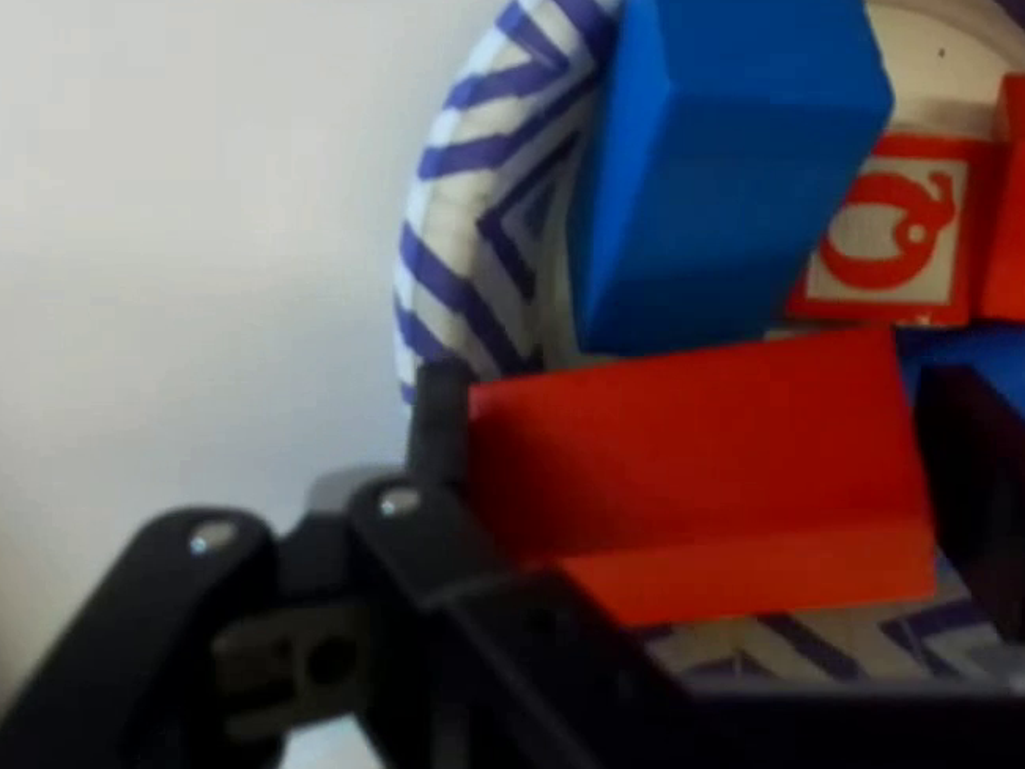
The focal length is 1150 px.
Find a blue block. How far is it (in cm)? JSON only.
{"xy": [751, 98], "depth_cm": 15.2}
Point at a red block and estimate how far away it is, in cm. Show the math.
Pixel: (701, 476)
Endpoints: (678, 353), (714, 617)
Size in the image = sqrt((714 - 678)**2 + (617 - 353)**2) = 266 px
Actual size ~ 3.7 cm
Depth = focal length * actual size / size in the image = 1150 * 3.7 / 266 = 16.0 cm
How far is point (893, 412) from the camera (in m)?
0.155
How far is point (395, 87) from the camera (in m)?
0.202
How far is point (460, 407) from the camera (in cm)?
14.6
